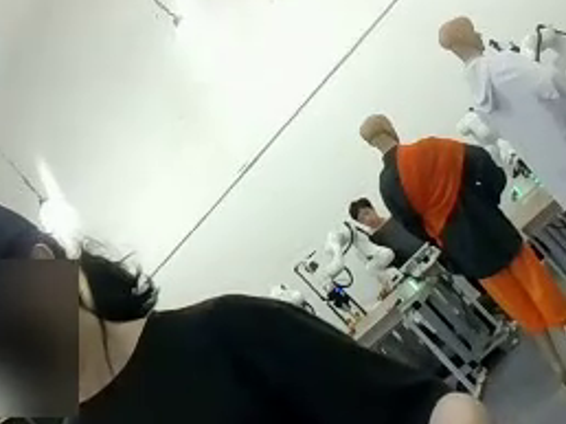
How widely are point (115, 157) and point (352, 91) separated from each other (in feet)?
6.637

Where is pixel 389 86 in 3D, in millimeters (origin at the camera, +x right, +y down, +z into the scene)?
(824, -959, 5987)

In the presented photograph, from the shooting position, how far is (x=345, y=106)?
239.01 inches

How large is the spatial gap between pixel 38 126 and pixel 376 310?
339.1 cm

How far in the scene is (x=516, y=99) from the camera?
295.3cm

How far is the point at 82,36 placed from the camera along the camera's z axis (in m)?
6.247

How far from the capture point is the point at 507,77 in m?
2.945

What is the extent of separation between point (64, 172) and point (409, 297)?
3321 millimetres

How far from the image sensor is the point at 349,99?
605.2 cm

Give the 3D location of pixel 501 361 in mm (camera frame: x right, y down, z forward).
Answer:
(1355, 914, 4694)

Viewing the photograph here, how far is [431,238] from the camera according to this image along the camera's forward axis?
3.544 meters

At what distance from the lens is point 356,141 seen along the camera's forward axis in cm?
610.7

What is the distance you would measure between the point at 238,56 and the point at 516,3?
2.207m

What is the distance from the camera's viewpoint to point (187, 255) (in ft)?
21.226

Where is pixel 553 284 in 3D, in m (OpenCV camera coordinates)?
(1.224, 0.322, 3.409)

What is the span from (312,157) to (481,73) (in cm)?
322.2

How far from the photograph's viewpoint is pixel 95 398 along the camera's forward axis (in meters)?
0.853
